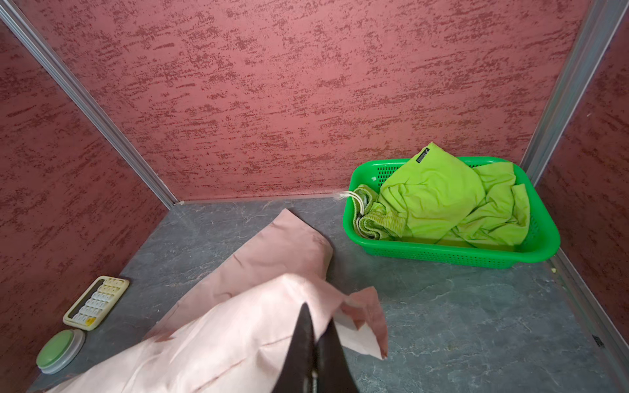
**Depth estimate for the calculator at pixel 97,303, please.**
0.59 m

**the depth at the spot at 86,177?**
0.67 m

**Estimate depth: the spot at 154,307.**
0.57 m

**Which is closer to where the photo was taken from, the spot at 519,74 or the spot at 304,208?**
the spot at 519,74

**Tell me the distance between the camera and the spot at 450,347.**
0.38 m

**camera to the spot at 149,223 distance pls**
0.85 m

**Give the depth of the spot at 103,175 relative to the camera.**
0.72 m

